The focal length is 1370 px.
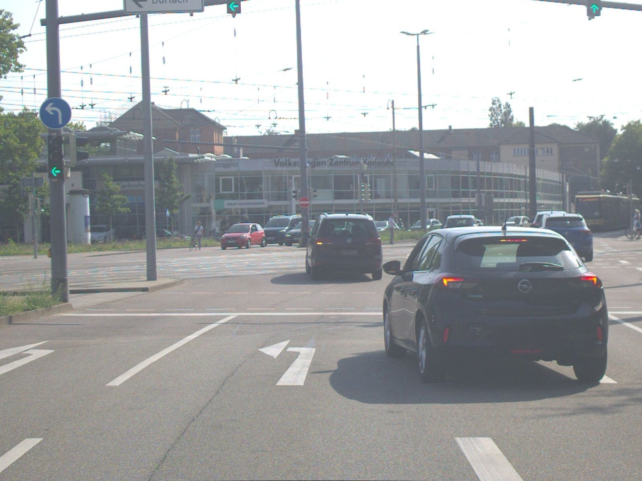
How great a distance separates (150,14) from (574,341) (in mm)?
16039

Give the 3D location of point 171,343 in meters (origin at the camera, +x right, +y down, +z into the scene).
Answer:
(-1.84, 1.26, 16.94)

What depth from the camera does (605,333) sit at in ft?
38.3

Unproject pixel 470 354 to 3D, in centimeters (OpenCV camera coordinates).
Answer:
(126, 95, 1162)

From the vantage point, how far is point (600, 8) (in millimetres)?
26117

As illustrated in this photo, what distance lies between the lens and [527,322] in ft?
37.8

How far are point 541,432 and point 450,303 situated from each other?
2.09m

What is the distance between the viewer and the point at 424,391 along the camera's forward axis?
1208cm

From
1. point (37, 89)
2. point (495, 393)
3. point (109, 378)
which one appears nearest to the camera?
point (495, 393)

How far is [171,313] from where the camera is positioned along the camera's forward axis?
22627 mm

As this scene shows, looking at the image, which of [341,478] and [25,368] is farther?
[25,368]

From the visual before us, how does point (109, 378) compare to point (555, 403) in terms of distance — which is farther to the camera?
point (109, 378)

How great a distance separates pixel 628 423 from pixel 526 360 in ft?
4.34

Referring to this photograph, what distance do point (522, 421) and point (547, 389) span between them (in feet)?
5.44

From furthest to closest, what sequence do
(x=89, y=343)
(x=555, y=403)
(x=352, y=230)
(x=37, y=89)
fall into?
1. (x=352, y=230)
2. (x=37, y=89)
3. (x=89, y=343)
4. (x=555, y=403)

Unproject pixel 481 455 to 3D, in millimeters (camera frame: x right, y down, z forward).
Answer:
(1042, 1384, 8928)

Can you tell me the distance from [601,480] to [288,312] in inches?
588

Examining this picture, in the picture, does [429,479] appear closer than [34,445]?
Yes

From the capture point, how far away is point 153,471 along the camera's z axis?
8308 mm

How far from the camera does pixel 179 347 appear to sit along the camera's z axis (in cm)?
1623

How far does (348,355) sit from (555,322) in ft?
14.1

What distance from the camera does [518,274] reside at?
38.0 feet

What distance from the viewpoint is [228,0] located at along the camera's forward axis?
2595 centimetres
